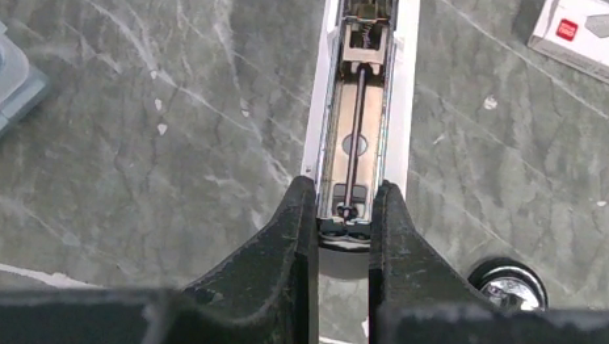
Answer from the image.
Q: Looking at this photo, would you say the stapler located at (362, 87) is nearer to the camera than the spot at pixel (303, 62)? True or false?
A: true
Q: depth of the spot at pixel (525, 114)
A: 0.250 m
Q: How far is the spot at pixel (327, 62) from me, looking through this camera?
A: 0.155 m
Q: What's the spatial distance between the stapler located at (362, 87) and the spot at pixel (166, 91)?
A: 0.127 m
